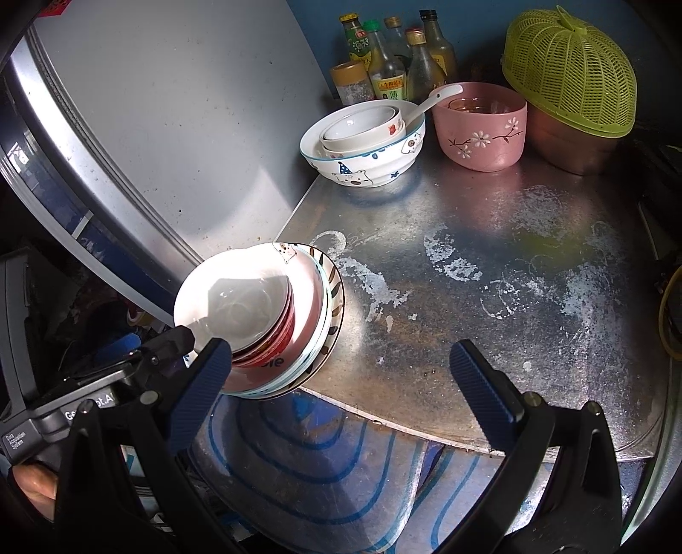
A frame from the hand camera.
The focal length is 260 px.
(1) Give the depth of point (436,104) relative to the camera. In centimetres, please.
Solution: 28.6
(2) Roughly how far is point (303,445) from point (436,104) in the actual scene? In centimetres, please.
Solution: 44.3
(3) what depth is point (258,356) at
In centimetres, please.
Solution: 19.5
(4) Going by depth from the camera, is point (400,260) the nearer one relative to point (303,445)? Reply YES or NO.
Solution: NO
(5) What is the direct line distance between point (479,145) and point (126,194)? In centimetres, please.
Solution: 46.3
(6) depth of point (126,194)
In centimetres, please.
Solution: 23.9
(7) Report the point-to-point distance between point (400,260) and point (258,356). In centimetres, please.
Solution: 19.2
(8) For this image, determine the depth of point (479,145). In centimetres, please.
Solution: 28.6
